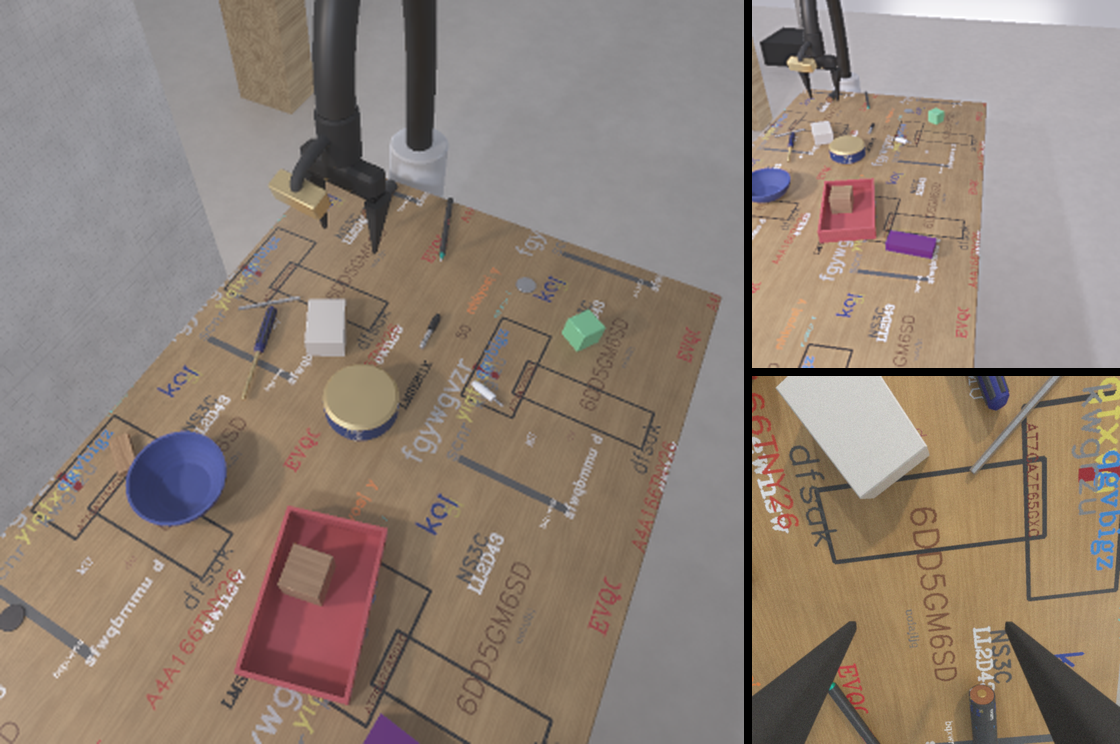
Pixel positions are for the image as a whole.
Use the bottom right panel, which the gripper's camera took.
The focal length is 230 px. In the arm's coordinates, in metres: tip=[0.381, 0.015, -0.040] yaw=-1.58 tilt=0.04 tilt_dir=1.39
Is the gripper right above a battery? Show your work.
Battery: pixel (983, 714)
Where the gripper would land: (934, 585)
Error right in the image ≈ 0.040 m
Error up in the image ≈ -0.098 m
Image right, in the arm's axes = (cos(yaw), sin(yaw)) = (cos(-1.58), sin(-1.58)) = (-0.009, -1.000)
Image up, in the arm's axes = (-sin(yaw), cos(yaw)) = (1.000, -0.009)
Move = error right × image right + error up × image up = 0.040 × (-0.009, -1.000) + (-0.098) × (1.000, -0.009) = (-0.098, -0.039) m
New position = tip + move = (0.381, 0.015) + (-0.098, -0.039) = (0.283, -0.024) m
Length of the move = √((-0.098)² + (-0.039)²) = 0.105 m
Lined up (within 0.02 m)? 0.105 ≥ 0.02, so no
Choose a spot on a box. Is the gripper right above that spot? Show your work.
Box: pixel (857, 428)
Where the gripper would land: (934, 585)
Error right in the image ≈ -0.039 m
Error up in the image ≈ 0.098 m
Image right, in the arm's axes = (cos(yaw), sin(yaw)) = (cos(-1.58), sin(-1.58)) = (-0.009, -1.000)
Image up, in the arm's axes = (-sin(yaw), cos(yaw)) = (1.000, -0.009)
Move = error right × image right + error up × image up = -0.039 × (-0.009, -1.000) + 0.098 × (1.000, -0.009) = (0.098, 0.038) m
New position = tip + move = (0.381, 0.015) + (0.098, 0.038) = (0.479, 0.053) m
Length of the move = √(0.098² + 0.038²) = 0.105 m
Lined up (within 0.02 m)? 0.105 ≥ 0.02, so no
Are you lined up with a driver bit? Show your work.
Driver bit: pixel (1015, 423)
Where the gripper would land: (934, 585)
Error right in the image ≈ 0.048 m
Error up in the image ≈ 0.107 m
Image right, in the arm's axes = (cos(yaw), sin(yaw)) = (cos(-1.58), sin(-1.58)) = (-0.009, -1.000)
Image up, in the arm's axes = (-sin(yaw), cos(yaw)) = (1.000, -0.009)
Move = error right × image right + error up × image up = 0.048 × (-0.009, -1.000) + 0.107 × (1.000, -0.009) = (0.107, -0.049) m
New position = tip + move = (0.381, 0.015) + (0.107, -0.049) = (0.488, -0.034) m
Length of the move = √(0.107² + (-0.049)²) = 0.118 m
Lined up (within 0.02 m)? 0.118 ≥ 0.02, so no
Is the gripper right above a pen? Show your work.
Pen: pixel (852, 714)
Where the gripper would land: (934, 585)
Error right in the image ≈ -0.068 m
Error up in the image ≈ -0.117 m
Image right, in the arm's axes = (cos(yaw), sin(yaw)) = (cos(-1.58), sin(-1.58)) = (-0.009, -1.000)
Image up, in the arm's axes = (-sin(yaw), cos(yaw)) = (1.000, -0.009)
Move = error right × image right + error up × image up = -0.068 × (-0.009, -1.000) + (-0.117) × (1.000, -0.009) = (-0.116, 0.069) m
New position = tip + move = (0.381, 0.015) + (-0.116, 0.069) = (0.265, 0.084) m
Length of the move = √((-0.116)² + 0.069²) = 0.135 m
Lined up (within 0.02 m)? 0.135 ≥ 0.02, so no
